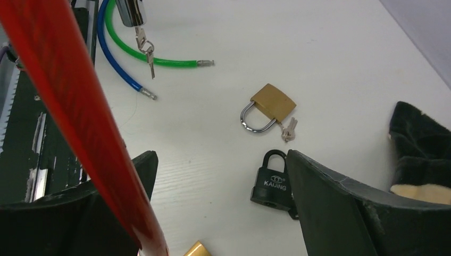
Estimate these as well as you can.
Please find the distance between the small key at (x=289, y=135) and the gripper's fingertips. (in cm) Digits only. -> 26.4
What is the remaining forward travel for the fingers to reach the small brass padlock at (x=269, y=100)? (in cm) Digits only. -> 21.4
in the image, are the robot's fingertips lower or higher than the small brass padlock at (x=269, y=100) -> lower
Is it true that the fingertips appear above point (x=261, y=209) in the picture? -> yes
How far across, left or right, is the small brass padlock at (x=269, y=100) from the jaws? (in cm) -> right 8.2
